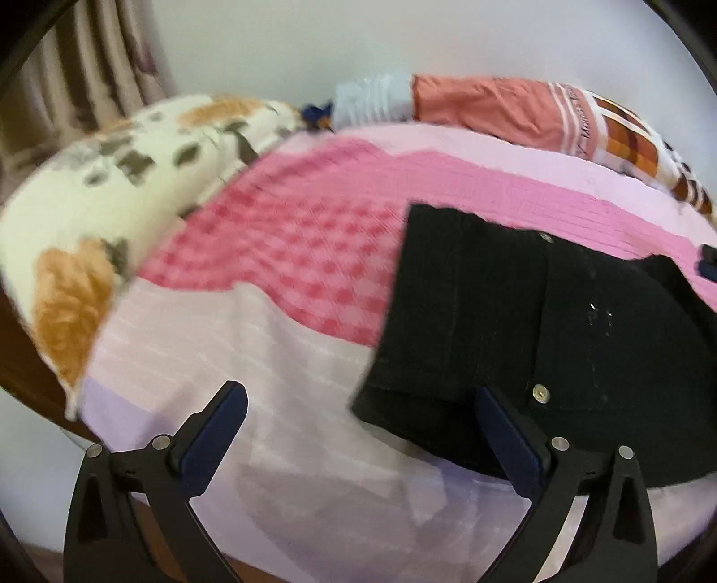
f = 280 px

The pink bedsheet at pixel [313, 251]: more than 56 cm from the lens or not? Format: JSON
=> {"estimate": false}
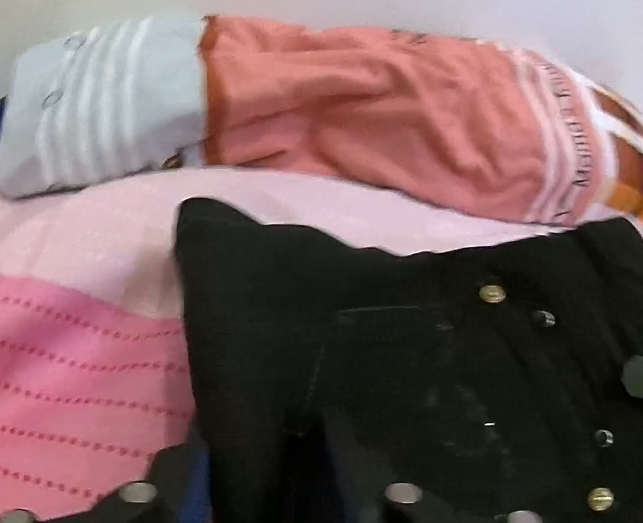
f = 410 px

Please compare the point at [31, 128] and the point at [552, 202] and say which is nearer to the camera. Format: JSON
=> {"estimate": "point at [31, 128]"}
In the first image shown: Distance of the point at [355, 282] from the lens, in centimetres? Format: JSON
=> {"estimate_cm": 21.9}
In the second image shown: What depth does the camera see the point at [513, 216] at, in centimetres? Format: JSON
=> {"estimate_cm": 32.7}
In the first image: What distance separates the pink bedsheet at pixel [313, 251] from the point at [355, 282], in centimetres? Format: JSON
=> {"estimate_cm": 5.7}
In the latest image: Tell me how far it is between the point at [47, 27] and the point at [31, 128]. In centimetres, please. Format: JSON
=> {"estimate_cm": 18.2}
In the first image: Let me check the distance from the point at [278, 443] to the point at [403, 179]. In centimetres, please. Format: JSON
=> {"estimate_cm": 30.0}
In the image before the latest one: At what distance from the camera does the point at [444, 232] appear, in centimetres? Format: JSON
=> {"estimate_cm": 16.3}
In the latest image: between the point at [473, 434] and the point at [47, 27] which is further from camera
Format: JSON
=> {"estimate": "point at [47, 27]"}
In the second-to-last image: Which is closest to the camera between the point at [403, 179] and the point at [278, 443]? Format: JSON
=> {"estimate": "point at [278, 443]"}
